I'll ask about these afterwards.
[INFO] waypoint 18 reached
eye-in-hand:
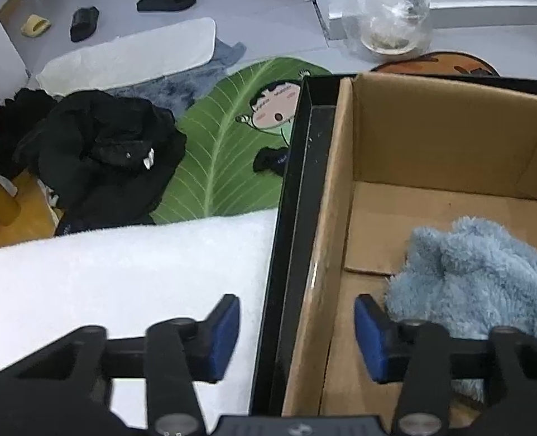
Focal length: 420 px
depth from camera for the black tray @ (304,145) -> 31.4 centimetres
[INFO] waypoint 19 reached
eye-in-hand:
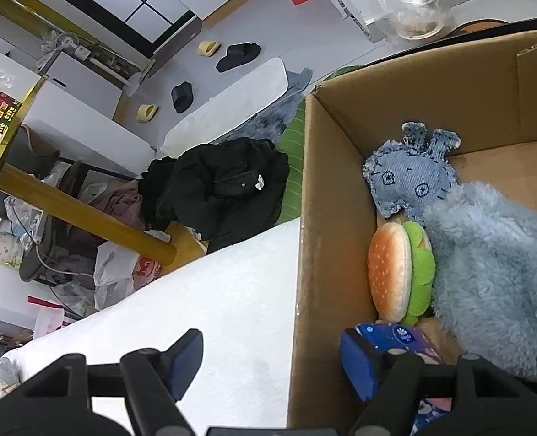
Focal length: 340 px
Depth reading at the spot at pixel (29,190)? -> 71.7 centimetres
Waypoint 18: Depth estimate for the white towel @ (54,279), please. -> 29.0 centimetres
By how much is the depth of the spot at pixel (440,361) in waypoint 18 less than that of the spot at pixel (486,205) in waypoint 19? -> 3.7 centimetres
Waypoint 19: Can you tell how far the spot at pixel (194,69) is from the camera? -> 177.7 centimetres
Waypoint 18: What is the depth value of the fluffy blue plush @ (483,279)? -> 16.4 centimetres
